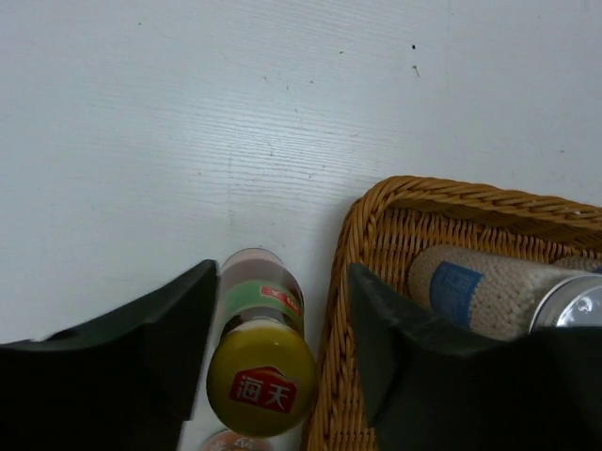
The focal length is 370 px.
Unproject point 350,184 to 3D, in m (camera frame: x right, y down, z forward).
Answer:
(0.046, -0.036, 0.301)

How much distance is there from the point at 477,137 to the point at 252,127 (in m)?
0.190

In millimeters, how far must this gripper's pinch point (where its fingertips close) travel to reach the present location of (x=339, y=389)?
133

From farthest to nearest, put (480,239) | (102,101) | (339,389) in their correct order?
1. (480,239)
2. (102,101)
3. (339,389)

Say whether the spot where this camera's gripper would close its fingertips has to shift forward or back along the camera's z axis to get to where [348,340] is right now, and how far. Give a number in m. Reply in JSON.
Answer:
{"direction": "forward", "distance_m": 0.093}

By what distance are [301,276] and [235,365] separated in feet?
0.632

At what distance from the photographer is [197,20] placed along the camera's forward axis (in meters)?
0.283

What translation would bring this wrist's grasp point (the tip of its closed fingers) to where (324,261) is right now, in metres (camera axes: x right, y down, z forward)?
(0.030, 0.010, 0.150)

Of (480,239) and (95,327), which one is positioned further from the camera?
(480,239)

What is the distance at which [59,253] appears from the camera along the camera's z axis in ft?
0.901

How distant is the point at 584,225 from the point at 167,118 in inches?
12.46

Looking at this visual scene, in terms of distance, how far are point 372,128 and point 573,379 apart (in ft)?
0.951

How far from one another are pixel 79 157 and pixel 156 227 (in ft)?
0.254

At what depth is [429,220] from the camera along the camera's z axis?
0.995 ft

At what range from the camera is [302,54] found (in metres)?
0.293

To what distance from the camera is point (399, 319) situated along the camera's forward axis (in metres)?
0.086

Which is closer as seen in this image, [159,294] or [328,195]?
[159,294]

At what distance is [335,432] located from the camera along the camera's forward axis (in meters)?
0.244

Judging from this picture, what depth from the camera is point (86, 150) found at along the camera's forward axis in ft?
0.904

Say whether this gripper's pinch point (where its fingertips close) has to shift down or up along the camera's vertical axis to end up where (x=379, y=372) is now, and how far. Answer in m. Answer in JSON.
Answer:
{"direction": "down", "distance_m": 0.018}

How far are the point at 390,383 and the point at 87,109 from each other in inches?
11.47

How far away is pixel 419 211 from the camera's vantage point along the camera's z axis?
301mm

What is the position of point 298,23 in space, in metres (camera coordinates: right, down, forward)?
(0.004, -0.164, 0.292)

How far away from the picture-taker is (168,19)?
280 mm

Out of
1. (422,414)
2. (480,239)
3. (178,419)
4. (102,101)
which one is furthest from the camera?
(480,239)

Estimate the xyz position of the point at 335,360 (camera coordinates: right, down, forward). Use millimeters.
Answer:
(27, 86, 241)

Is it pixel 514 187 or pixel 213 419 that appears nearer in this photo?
pixel 213 419
